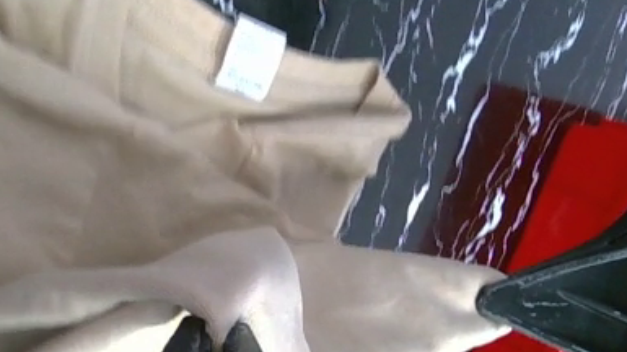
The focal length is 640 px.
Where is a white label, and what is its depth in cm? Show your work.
Location: (251, 61)
Edges: (238, 93), (264, 23)
Size in pixels = sqrt((264 - 238)^2 + (93 - 23)^2) = 75 px
Real size ≈ 3.2 cm
Distance from the camera = focal length * real size / size in pixels = 640 * 3.2 / 75 = 27.3 cm
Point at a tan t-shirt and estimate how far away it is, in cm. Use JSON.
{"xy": [111, 175], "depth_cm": 25.3}
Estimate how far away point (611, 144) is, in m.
0.514
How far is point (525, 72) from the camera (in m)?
0.456
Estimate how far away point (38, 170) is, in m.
0.237
